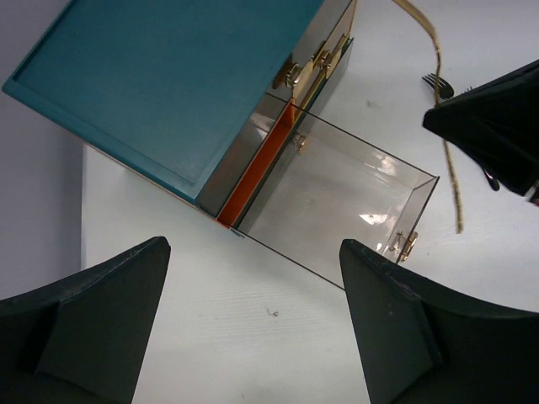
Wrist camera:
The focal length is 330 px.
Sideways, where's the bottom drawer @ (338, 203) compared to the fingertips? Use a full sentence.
Compared with the fingertips, the bottom drawer @ (338, 203) sits off to the side by 4 inches to the right.

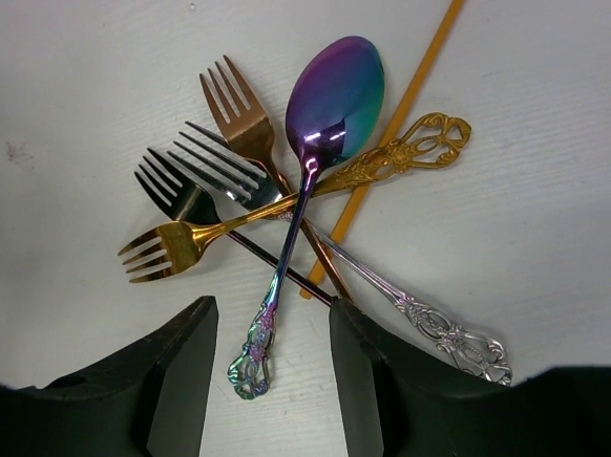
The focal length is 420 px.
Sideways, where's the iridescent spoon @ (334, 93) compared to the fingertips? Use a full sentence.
Compared with the fingertips, the iridescent spoon @ (334, 93) sits off to the side by 1 inch to the right.

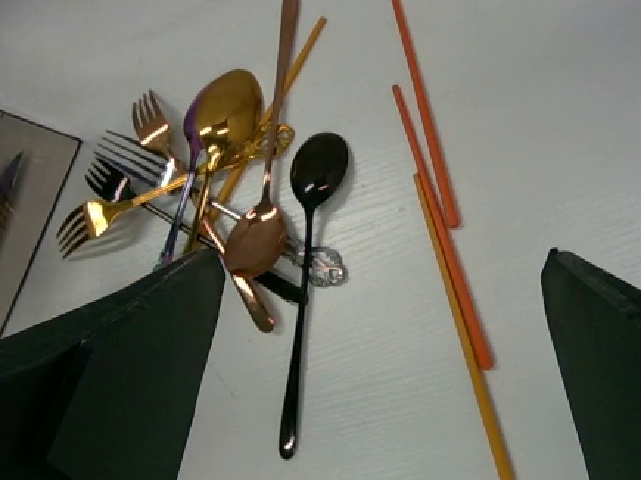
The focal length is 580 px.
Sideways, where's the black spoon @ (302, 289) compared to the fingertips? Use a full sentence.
Compared with the fingertips, the black spoon @ (302, 289) sits off to the side by 2 inches to the left.

